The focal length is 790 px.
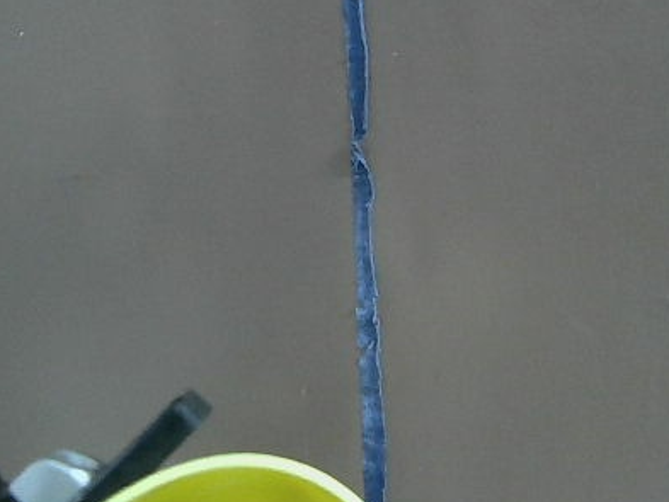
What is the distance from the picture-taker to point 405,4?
0.944ft

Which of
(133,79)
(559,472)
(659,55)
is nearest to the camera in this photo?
(659,55)

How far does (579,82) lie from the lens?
0.27 m

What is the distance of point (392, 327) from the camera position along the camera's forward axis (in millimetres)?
307

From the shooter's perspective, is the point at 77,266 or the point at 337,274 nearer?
the point at 337,274

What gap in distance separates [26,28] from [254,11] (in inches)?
4.69

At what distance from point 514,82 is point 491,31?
0.02 m

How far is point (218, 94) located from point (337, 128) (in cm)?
5.5

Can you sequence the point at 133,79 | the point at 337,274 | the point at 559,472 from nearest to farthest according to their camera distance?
the point at 559,472 → the point at 337,274 → the point at 133,79

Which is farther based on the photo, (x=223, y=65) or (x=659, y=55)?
(x=223, y=65)

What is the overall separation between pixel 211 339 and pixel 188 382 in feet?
0.08

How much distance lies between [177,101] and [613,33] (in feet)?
0.57

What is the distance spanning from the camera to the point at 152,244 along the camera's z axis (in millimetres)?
345

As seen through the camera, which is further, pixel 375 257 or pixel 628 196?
pixel 375 257

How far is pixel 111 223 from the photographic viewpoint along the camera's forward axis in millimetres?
352

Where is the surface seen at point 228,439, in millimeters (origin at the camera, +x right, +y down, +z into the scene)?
(-45, 81, 344)

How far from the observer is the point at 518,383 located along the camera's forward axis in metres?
0.29

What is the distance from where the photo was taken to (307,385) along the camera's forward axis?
1.066 feet

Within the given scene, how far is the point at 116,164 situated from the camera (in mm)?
346

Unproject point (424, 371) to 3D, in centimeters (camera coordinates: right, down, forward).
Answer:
(3.4, 4.6, 30.5)

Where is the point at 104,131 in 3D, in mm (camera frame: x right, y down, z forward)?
(-103, -53, 346)

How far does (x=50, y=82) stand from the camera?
35.4 centimetres

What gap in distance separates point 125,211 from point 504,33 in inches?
7.08
